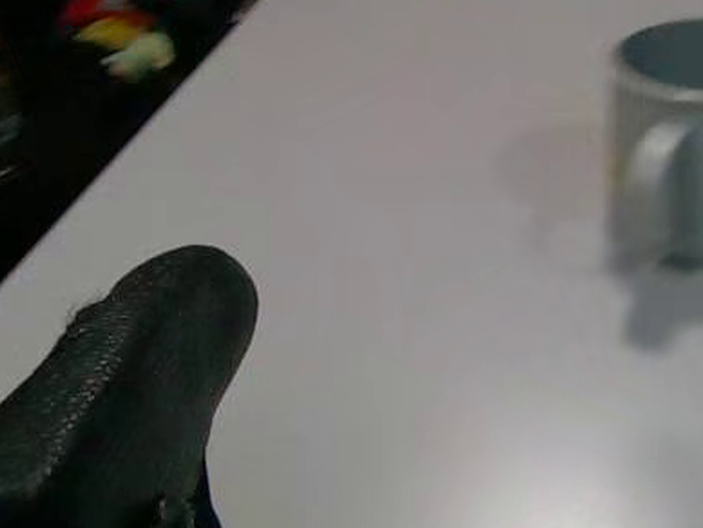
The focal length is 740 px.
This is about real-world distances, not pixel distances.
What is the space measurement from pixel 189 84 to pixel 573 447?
1.354 feet

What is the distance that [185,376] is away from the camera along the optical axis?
81 millimetres

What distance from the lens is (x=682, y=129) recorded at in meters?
0.270

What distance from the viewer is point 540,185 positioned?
1.212 ft

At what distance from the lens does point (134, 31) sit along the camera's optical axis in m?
1.154

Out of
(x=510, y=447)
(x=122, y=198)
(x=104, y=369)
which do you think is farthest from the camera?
(x=122, y=198)

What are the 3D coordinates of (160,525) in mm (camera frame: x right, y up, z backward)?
(-18, -25, -75)

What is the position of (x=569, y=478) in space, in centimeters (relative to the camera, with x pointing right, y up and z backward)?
(7.3, -7.1, -24.3)

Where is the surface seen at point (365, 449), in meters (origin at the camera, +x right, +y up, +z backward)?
(0.006, -0.066, -0.270)

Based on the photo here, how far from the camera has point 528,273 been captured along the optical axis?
323 millimetres

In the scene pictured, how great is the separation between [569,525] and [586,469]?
22mm

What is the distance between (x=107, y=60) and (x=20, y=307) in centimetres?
89.4

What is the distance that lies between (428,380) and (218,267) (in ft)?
0.671

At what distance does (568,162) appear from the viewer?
1.247 ft

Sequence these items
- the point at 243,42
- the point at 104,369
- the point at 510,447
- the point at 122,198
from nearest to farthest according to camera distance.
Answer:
the point at 104,369 < the point at 510,447 < the point at 122,198 < the point at 243,42

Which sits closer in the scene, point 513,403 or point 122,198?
point 513,403

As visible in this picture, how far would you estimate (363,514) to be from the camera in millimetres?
249

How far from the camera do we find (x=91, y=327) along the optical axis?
0.079 meters

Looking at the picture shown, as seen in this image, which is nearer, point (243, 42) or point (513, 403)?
point (513, 403)

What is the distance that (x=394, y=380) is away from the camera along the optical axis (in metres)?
0.292

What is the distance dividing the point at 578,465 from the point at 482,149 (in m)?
0.206

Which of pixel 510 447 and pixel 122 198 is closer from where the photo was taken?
pixel 510 447

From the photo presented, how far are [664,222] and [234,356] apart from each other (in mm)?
236
